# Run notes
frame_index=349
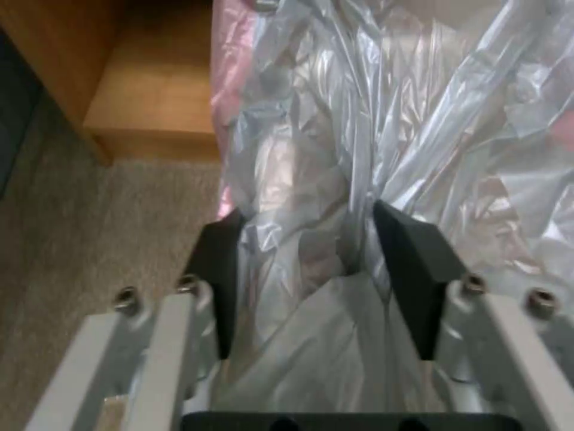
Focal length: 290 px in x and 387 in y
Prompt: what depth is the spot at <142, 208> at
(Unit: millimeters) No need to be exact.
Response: about 409 mm

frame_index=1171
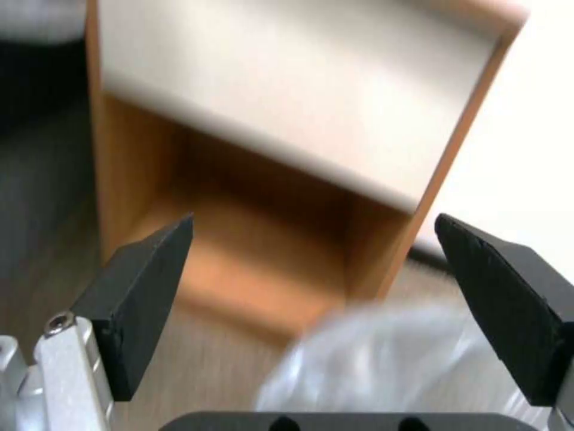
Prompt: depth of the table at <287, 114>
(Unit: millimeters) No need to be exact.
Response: about 295 mm

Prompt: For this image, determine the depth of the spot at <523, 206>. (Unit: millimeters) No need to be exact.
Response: about 667 mm

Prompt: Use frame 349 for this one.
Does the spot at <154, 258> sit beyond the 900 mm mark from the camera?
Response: no

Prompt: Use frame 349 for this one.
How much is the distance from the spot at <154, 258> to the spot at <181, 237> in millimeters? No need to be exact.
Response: about 39 mm

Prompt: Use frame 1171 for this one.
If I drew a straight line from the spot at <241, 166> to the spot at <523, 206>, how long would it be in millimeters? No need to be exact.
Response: about 655 mm

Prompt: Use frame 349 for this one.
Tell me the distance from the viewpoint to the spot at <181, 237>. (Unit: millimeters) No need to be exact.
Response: about 395 mm

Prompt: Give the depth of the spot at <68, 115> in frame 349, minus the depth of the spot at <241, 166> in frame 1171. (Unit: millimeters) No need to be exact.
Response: -288 mm

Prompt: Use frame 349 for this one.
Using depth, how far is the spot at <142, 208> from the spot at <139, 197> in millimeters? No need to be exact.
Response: about 14 mm

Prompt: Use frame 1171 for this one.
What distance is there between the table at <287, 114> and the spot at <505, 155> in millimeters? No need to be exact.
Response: about 573 mm

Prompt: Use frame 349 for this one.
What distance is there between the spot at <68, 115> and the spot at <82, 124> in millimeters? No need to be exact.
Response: about 18 mm

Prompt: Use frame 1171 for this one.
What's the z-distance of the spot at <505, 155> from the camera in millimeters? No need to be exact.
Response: about 622 mm

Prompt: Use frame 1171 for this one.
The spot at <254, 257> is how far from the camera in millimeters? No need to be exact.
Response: about 521 mm

